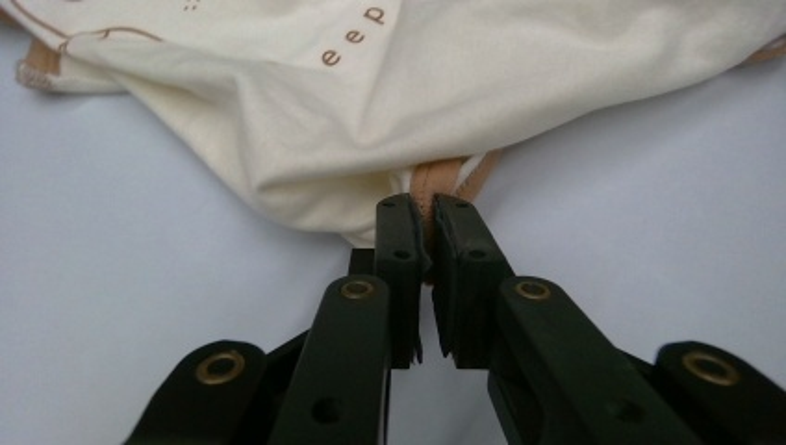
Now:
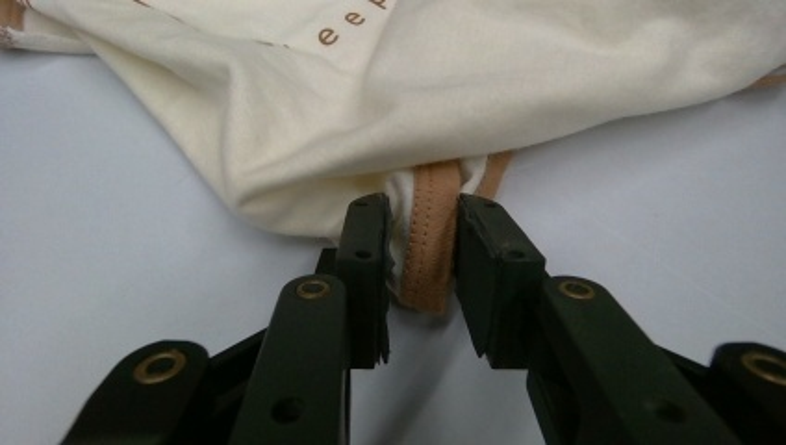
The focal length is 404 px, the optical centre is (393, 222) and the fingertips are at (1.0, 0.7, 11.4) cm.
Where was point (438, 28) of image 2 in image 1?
[441, 44]
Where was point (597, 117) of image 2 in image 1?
[595, 106]
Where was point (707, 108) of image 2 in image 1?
[704, 85]
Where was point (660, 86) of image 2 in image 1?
[656, 73]
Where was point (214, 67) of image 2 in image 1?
[223, 79]
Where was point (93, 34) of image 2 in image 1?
[121, 70]
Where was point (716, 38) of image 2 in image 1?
[707, 21]
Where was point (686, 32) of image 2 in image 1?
[679, 19]
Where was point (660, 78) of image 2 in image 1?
[656, 66]
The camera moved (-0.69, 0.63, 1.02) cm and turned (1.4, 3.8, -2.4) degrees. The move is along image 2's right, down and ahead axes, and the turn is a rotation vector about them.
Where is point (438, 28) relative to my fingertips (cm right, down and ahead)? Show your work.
Same point in image 1: (441, 44)
Lens distortion: small
Without the rotation = (441, 44) rotated by (-1.4, -3.8, 2.4) degrees = (421, 58)
Shift in y = 58 - 28 = 30 px
Pixels from centre = 58 - 222 = -164 px
Depth = (focal length * move down - pixels from centre * move ahead) / shift = (404 * 0.63 - (-164) * 1.02) / 30 = (254.52 - (-167.28)) / 30 = 421.8 / 30 = 14.1 cm
Right of the camera = (x - centre x) * depth / focal length = (438 - 393) * 14.1 / 404 = 1.6 cm
Down from the camera = (y - centre y) * depth / focal length = (28 - 222) * 14.1 / 404 = -6.8 cm
Offset = (right, down, depth) - fingertips = (1.6, -6.8, 14.1) - (1.0, 0.7, 11.4) = (0.6, -7.5, 2.7) cm
Between the fingers? no
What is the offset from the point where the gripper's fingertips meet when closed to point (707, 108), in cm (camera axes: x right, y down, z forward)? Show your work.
Same point in image 1: (704, 85)
Lens distortion: small
Without the rotation = (704, 85) rotated by (-1.4, -3.8, 2.4) degrees = (666, 114)
Shift in x = 666 - 707 = -41 px
Pixels from centre = 666 - 393 = 273 px
Depth = (focal length * move right - pixels from centre * move ahead) / shift = (404 * (-0.69) - 273 * 1.02) / (-41) = (-278.76 - 278.46) / (-41) = -557.22 / (-41) = 13.6 cm
Right of the camera = (x - centre x) * depth / focal length = (707 - 393) * 13.6 / 404 = 10.6 cm
Down from the camera = (y - centre y) * depth / focal length = (108 - 222) * 13.6 / 404 = -3.8 cm
Offset = (right, down, depth) - fingertips = (10.6, -3.8, 13.6) - (1.0, 0.7, 11.4) = (9.6, -4.5, 2.2) cm
Between the fingers? no
